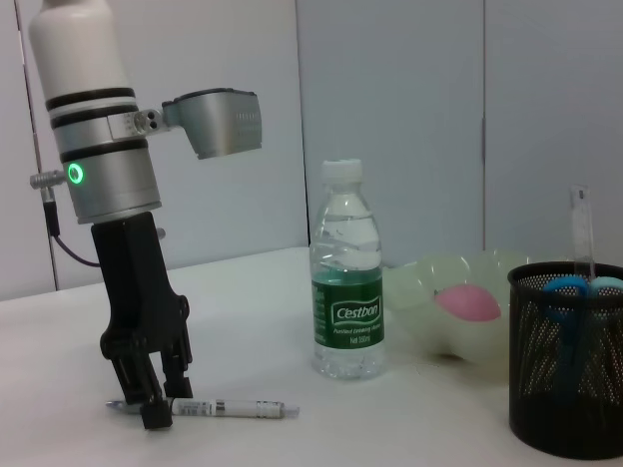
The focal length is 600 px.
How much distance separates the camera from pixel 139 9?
2.738 ft

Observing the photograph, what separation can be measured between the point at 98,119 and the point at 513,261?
1.446 feet

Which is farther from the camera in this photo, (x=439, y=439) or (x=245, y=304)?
(x=245, y=304)

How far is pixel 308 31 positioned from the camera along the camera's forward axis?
0.939 metres

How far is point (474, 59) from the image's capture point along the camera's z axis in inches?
26.30

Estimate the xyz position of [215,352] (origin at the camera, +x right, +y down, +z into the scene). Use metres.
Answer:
(-0.091, 0.113, 0.573)

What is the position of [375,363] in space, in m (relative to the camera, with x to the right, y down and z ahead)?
(0.053, 0.107, 0.495)

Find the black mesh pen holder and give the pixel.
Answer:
(571,380)

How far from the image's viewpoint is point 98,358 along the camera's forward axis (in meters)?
0.577

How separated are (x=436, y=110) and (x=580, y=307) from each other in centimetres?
42.9

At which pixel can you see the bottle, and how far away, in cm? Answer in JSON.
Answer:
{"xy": [347, 291], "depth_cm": 47.2}

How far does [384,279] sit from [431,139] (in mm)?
226

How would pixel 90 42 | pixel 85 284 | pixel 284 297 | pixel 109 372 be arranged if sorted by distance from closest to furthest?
1. pixel 90 42
2. pixel 109 372
3. pixel 284 297
4. pixel 85 284

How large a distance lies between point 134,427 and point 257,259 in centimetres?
52.6

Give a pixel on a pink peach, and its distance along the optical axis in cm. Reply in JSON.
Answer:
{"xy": [467, 301], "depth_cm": 51.3}

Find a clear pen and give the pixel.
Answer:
(238, 407)

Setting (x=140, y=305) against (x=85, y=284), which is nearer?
(x=140, y=305)

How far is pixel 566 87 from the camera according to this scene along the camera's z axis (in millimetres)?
579

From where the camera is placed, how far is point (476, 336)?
0.471 meters

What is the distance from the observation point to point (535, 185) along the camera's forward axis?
62.6 cm

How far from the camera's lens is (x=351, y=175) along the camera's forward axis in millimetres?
473
